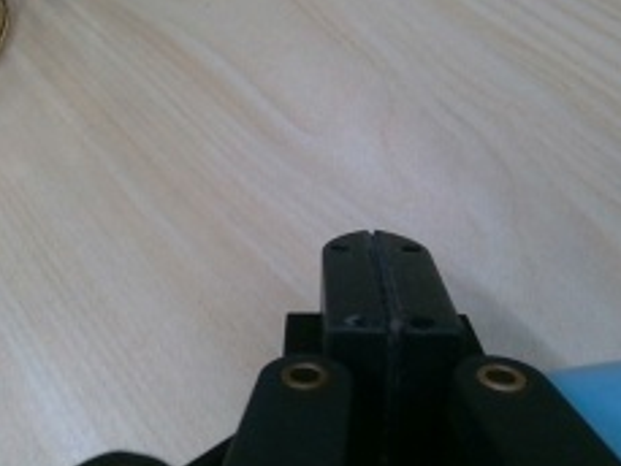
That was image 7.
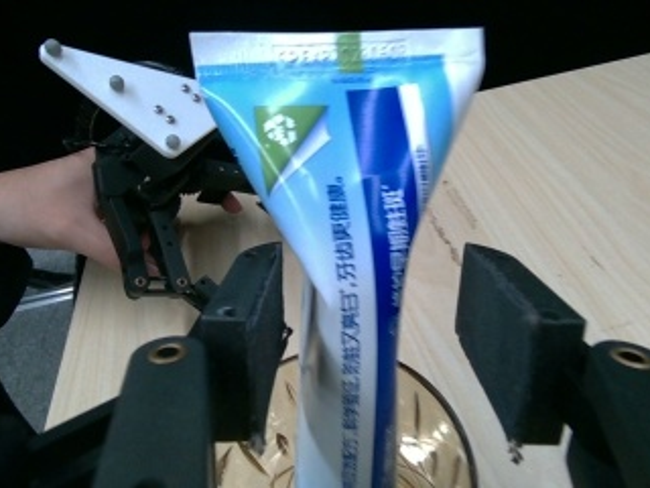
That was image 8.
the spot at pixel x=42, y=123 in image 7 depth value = 17 cm
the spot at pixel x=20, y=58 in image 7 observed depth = 19 cm
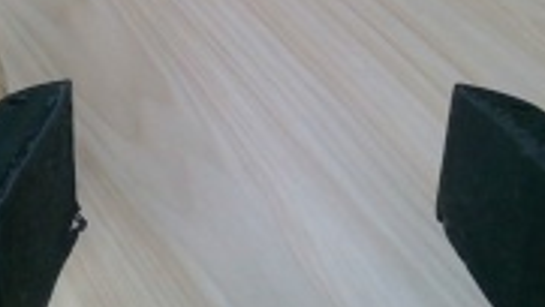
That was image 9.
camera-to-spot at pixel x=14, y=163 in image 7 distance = 17 cm
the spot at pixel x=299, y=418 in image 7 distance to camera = 6 cm
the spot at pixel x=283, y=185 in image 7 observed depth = 15 cm
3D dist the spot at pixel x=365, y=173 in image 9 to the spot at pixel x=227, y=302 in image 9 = 7 cm
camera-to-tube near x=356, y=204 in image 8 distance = 9 cm
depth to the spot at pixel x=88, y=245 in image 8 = 26 cm
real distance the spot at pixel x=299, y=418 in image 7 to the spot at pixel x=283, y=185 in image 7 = 9 cm
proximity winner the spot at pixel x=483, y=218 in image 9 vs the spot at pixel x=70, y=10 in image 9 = The spot at pixel x=483, y=218 in image 9
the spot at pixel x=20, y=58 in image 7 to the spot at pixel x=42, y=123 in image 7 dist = 3 cm
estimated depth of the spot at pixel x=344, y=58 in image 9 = 29 cm
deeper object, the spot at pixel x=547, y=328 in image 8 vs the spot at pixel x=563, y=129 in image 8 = The spot at pixel x=563, y=129 in image 8
